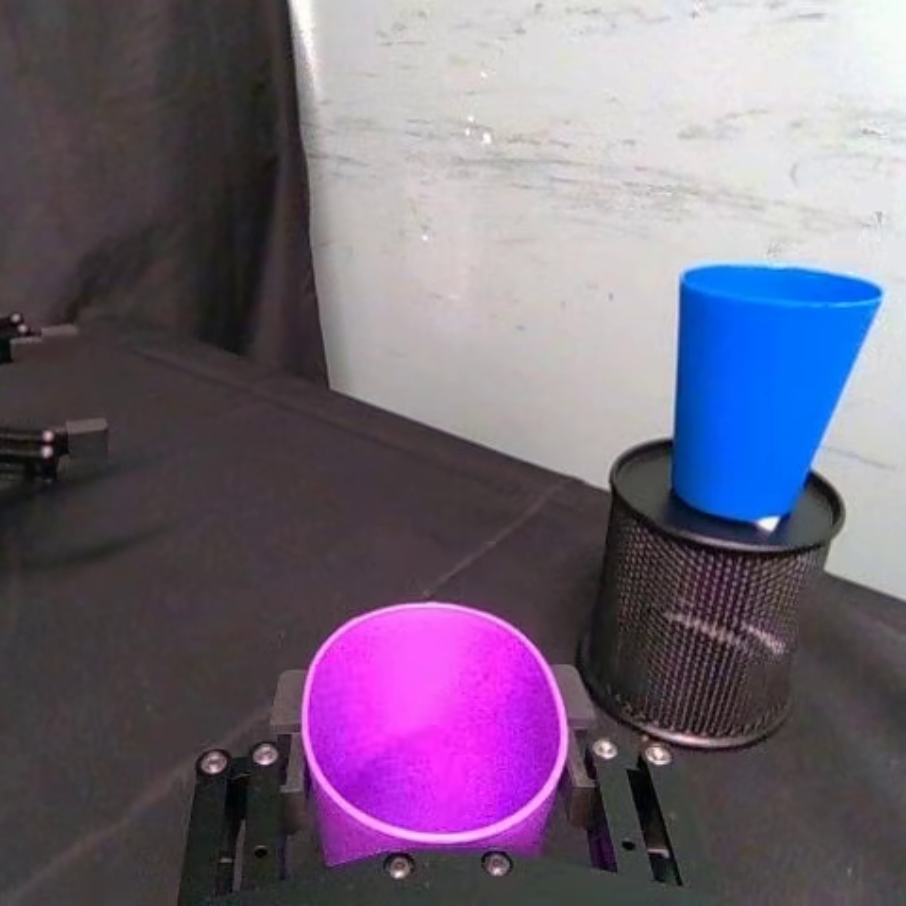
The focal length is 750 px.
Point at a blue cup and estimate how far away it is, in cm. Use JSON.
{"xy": [765, 391], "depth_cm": 24.2}
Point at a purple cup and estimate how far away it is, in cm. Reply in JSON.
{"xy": [429, 742], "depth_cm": 17.2}
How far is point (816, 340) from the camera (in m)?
0.229
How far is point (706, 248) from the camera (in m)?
0.645
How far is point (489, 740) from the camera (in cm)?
16.6
